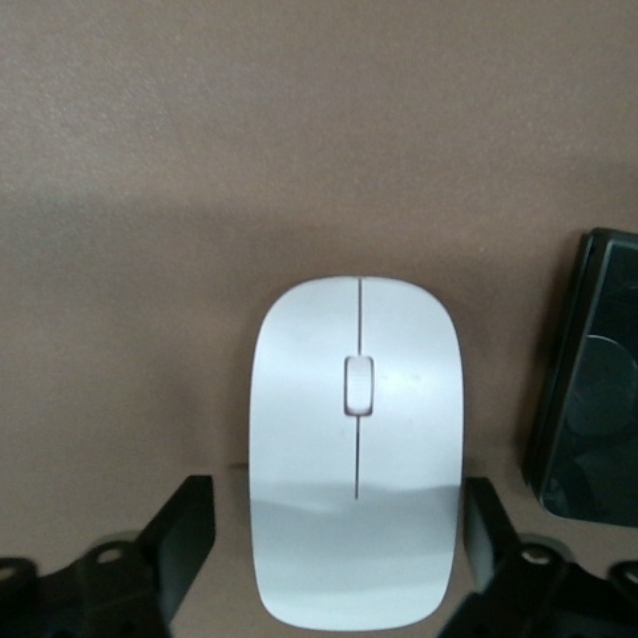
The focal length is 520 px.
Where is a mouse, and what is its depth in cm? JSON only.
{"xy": [356, 402], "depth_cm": 13.1}
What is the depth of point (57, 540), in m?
0.159
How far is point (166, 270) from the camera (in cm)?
14.4
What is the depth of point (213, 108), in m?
0.136
